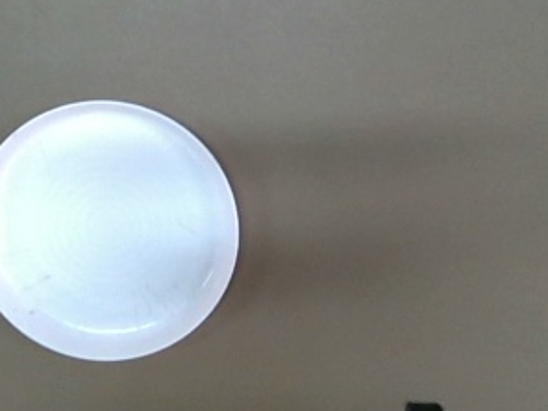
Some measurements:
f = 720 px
Where in the image do you see a pink plate, and how far from the camera (in centimetres)?
=> [104, 228], 50.9cm
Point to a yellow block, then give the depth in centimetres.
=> I can't answer that: there isn't a yellow block in the photo.
